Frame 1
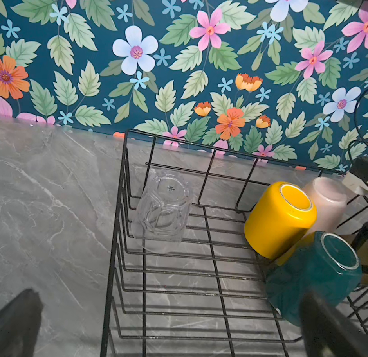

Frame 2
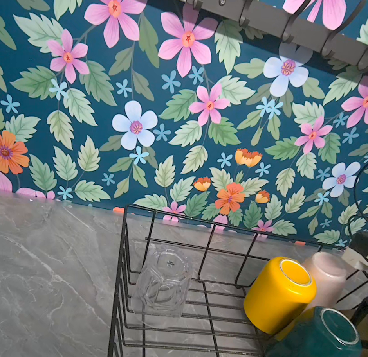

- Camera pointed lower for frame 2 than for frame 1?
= no
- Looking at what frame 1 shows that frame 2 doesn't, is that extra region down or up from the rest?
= down
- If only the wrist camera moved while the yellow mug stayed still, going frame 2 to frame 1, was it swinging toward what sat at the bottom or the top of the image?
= the bottom
